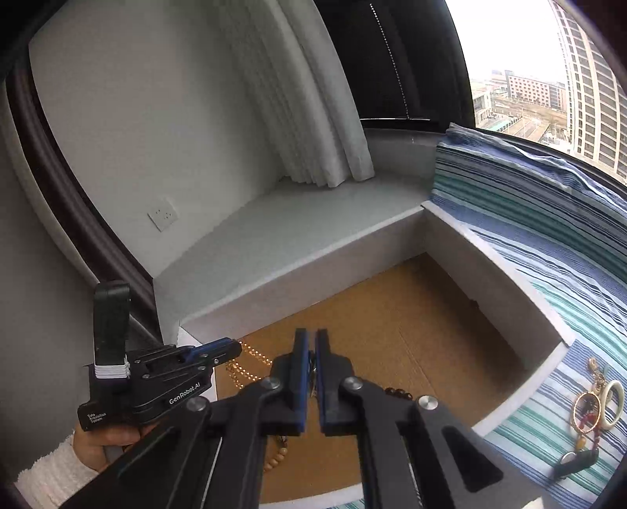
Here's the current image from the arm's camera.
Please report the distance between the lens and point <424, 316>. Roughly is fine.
0.33 m
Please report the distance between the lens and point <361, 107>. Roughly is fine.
0.70 m
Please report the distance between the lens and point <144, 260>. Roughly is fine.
0.73 m
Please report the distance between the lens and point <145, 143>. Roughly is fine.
0.57 m
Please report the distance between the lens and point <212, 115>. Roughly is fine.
0.66 m
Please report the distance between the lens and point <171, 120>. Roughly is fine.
0.58 m
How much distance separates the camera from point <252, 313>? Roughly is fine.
0.39 m
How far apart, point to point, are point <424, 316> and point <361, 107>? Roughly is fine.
0.75 m
